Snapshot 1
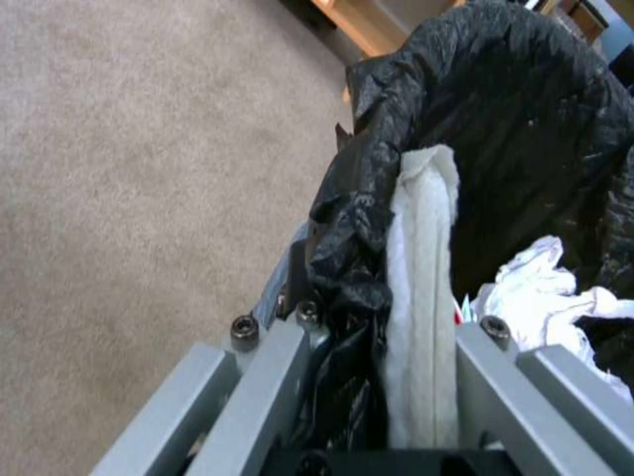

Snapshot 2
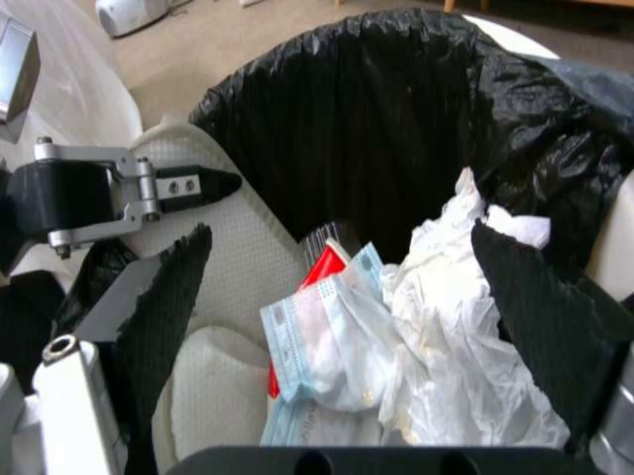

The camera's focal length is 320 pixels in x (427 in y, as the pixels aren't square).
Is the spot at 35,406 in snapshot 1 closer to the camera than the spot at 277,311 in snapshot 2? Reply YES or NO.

NO.

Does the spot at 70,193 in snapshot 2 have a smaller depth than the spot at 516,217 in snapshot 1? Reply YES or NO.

YES.

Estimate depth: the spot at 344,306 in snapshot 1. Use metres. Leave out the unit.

0.099

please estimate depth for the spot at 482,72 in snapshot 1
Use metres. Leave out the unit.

0.152

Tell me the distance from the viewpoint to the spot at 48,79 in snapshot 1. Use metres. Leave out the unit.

0.562

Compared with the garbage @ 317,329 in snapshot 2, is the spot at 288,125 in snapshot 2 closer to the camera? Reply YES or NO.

NO.

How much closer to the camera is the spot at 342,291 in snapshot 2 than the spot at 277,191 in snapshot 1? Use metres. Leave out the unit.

0.528

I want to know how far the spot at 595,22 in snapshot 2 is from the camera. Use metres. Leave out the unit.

0.986

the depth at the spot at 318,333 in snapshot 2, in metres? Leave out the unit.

0.178

